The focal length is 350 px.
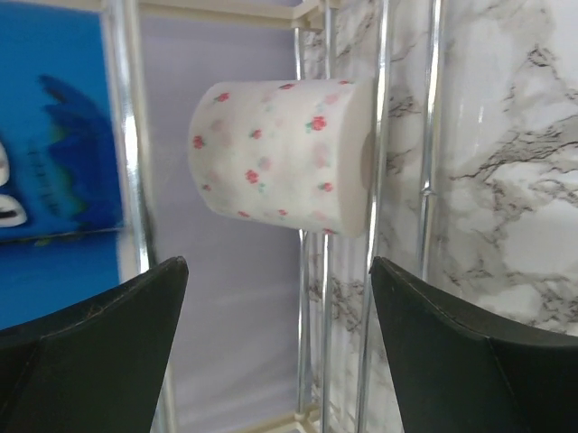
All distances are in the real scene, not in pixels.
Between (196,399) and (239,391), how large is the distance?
2.16 inches

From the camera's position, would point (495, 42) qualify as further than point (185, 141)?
No

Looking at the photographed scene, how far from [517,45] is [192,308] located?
1.226ft

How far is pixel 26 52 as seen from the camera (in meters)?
0.13

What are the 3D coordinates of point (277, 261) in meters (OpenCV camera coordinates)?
(-0.017, 0.050, 0.435)

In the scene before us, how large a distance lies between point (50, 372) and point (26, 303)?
109mm

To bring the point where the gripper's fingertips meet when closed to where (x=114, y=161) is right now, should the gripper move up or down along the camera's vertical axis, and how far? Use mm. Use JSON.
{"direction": "up", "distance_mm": 44}

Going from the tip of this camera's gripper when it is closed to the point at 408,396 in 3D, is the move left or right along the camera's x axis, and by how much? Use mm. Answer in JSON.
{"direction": "right", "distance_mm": 42}

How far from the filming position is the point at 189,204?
0.38 m

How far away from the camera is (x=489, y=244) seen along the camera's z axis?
21.2 centimetres

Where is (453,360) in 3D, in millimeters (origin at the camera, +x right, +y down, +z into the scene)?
(35, 30, 76)

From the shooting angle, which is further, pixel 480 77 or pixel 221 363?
pixel 221 363

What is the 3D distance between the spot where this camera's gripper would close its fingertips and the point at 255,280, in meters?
0.29

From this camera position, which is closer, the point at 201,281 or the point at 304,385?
the point at 201,281

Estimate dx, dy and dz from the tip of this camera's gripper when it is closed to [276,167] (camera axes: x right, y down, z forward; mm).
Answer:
(-3, -52, 69)

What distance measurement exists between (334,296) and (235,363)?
6.38 inches

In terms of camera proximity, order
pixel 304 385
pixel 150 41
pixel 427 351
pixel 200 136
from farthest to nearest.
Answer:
1. pixel 304 385
2. pixel 150 41
3. pixel 200 136
4. pixel 427 351

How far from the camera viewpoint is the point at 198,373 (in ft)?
1.37

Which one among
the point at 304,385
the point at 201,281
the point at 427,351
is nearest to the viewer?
the point at 427,351

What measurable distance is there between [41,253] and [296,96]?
0.529 feet

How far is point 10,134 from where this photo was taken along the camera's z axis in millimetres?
131

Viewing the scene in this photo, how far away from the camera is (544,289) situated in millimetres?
185

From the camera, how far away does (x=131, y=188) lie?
0.474 feet

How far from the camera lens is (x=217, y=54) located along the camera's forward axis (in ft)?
1.22

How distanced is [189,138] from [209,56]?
169 millimetres

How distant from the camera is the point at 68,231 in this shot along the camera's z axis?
16.6 cm

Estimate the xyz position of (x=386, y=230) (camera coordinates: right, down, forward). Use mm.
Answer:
(79, 8, 293)
